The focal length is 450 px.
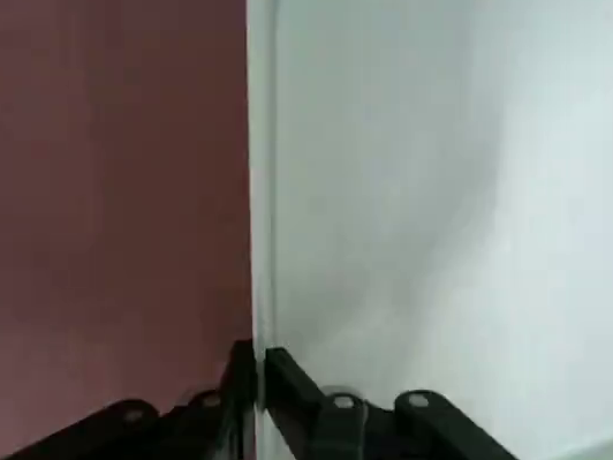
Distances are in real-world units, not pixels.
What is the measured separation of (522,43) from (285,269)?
0.426 ft

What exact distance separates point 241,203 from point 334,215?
37 millimetres

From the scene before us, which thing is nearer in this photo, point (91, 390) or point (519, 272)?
point (91, 390)

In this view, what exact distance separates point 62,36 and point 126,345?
0.120m

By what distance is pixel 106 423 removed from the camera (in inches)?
3.89

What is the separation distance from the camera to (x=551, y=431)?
262mm

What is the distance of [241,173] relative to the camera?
170mm

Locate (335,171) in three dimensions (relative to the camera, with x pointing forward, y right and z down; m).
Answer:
(0.171, 0.011, -0.022)

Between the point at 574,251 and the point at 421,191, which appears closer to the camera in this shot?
the point at 421,191

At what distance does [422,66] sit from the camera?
0.166 meters

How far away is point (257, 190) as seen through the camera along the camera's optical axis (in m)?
0.163

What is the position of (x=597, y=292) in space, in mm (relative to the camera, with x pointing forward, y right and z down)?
(238, 152, 32)

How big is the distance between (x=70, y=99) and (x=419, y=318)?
16.8 cm

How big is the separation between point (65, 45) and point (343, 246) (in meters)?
0.122

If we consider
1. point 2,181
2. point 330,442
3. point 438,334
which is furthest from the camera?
point 438,334

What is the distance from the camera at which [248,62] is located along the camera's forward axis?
14.7 cm

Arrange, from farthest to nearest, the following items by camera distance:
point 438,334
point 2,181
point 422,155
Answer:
point 438,334, point 422,155, point 2,181

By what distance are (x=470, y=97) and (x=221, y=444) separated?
0.500 ft

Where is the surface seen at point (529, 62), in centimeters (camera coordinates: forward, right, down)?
(18.1, 9.0, -6.8)

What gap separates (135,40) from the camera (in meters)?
0.144

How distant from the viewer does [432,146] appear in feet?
0.591

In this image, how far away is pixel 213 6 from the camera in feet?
0.479

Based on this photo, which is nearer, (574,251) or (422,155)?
(422,155)
